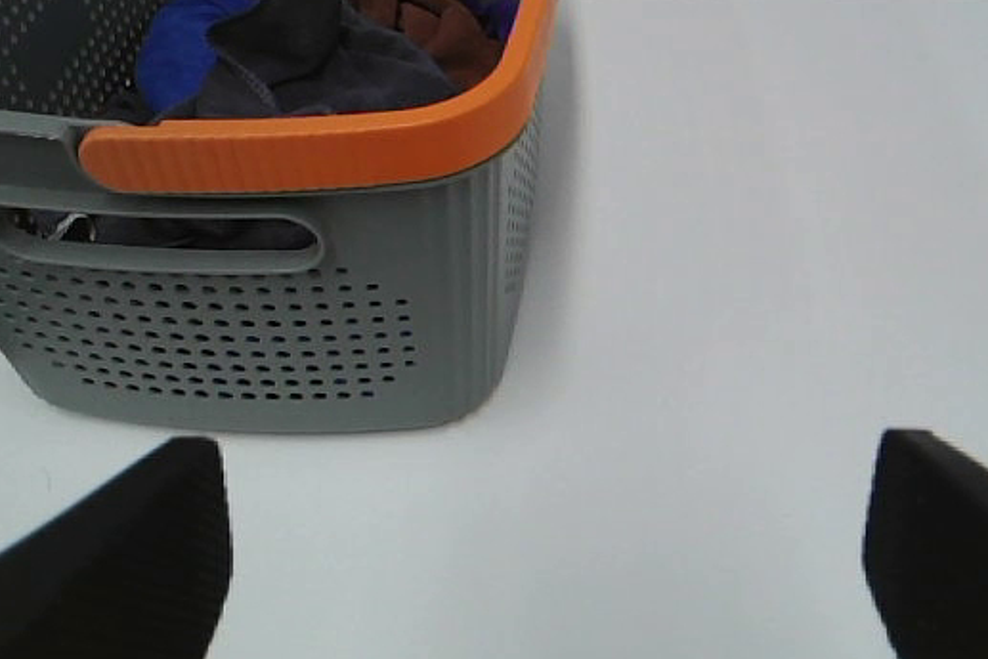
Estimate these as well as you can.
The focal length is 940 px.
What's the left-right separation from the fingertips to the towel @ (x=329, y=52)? To line the gripper up with the towel @ (x=329, y=52), it needs to move 111 mm to the left.
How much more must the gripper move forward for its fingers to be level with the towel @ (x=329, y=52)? The forward distance from the fingertips along the approach axis to the towel @ (x=329, y=52) is 413 mm.
